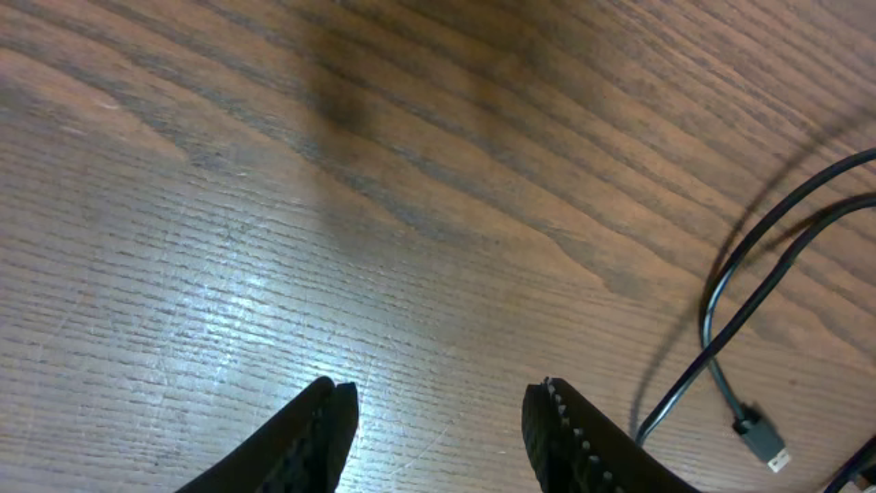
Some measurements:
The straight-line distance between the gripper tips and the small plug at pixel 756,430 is 21.8 centimeters.
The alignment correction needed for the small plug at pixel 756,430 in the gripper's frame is 16.3 centimeters right and 11.2 centimeters down.
